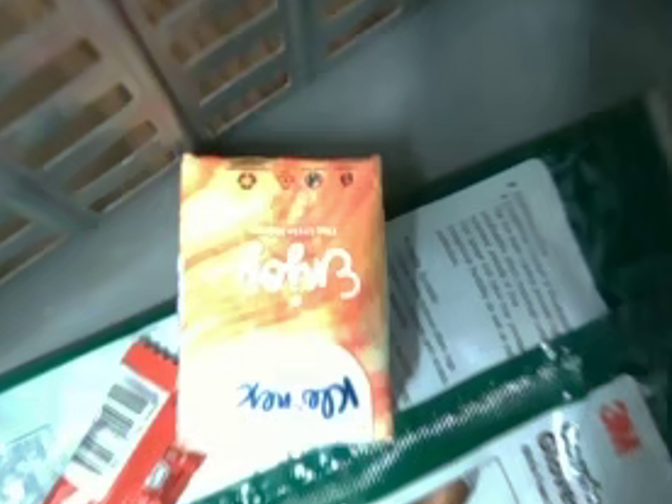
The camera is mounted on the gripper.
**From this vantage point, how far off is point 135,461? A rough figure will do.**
0.21 m.

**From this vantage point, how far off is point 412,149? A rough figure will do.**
0.23 m.

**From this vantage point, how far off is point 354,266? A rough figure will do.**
0.20 m.

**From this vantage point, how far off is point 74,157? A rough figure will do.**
0.17 m.

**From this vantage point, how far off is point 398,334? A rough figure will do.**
0.22 m.

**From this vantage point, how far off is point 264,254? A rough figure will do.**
0.19 m.

